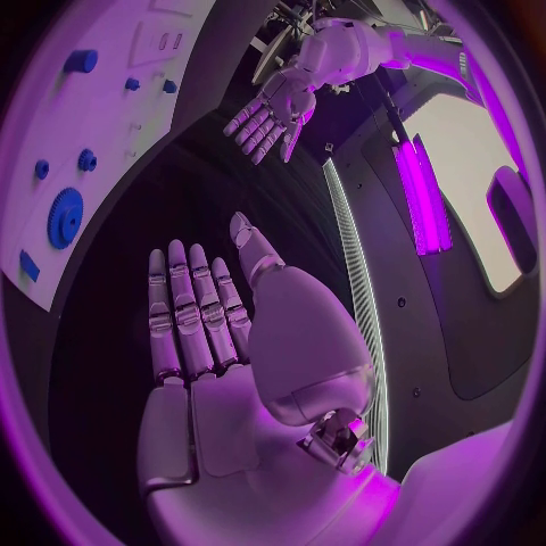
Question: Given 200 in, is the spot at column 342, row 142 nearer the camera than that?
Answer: yes

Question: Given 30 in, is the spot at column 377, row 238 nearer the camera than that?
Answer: no

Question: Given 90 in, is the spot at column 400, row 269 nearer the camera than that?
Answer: yes

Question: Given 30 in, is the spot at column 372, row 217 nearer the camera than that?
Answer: no

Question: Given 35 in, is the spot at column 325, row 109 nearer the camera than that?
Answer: no

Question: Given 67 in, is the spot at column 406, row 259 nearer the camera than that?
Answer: yes

